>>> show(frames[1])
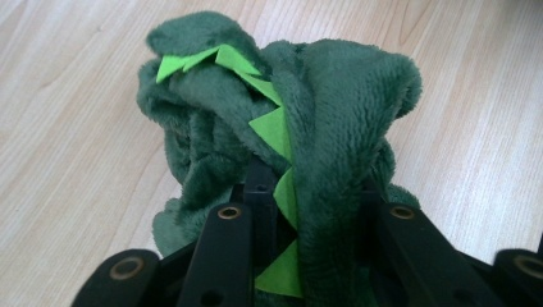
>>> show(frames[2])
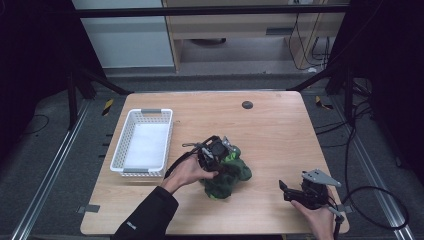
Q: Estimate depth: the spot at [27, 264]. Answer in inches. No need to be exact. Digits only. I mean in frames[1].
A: 7
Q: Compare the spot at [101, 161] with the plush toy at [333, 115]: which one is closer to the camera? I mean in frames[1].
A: plush toy at [333, 115]
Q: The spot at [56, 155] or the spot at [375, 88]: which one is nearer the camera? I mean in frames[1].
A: spot at [375, 88]
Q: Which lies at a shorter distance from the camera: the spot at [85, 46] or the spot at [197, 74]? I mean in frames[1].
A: spot at [197, 74]
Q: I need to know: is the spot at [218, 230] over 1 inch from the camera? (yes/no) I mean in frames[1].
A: yes
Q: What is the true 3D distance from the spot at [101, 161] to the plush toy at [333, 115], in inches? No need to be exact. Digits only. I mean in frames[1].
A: 7
